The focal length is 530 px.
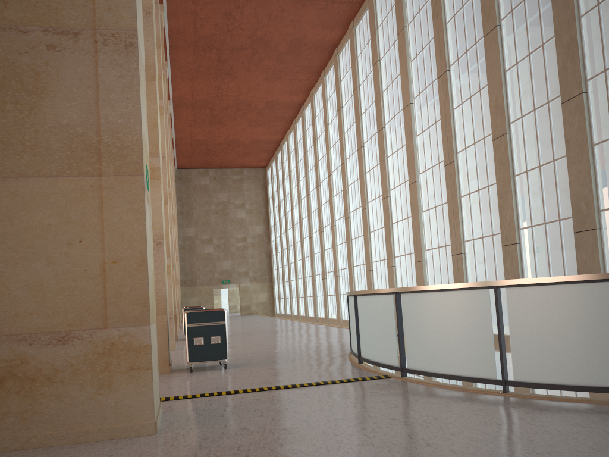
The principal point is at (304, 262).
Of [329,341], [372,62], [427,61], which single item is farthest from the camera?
[372,62]

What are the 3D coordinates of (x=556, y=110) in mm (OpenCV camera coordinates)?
(6983, -4220, 14557)

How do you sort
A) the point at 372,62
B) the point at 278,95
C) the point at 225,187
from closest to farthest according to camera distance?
1. the point at 372,62
2. the point at 278,95
3. the point at 225,187

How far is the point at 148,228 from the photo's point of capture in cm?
781

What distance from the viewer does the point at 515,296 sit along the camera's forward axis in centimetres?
808

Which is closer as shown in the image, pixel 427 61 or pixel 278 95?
pixel 427 61

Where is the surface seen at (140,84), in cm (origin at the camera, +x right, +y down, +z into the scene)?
(-234, -254, 750)

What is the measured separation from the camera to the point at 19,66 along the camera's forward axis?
23.2 ft

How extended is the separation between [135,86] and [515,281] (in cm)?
626

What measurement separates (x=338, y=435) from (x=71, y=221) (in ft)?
14.7

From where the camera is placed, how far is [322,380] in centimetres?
1064

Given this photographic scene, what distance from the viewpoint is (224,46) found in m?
32.3

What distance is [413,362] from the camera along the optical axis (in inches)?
392

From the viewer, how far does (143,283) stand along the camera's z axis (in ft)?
23.5

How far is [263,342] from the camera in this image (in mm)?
21057

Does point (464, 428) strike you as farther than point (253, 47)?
No

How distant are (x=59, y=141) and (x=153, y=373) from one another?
339 cm

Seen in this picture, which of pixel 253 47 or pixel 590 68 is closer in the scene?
pixel 590 68

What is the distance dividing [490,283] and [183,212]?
55137 millimetres

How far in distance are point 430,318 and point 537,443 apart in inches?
158

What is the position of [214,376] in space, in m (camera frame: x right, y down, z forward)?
(-2.06, 2.63, 12.13)

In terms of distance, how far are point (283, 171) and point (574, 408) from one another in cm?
4703

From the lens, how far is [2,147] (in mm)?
6950
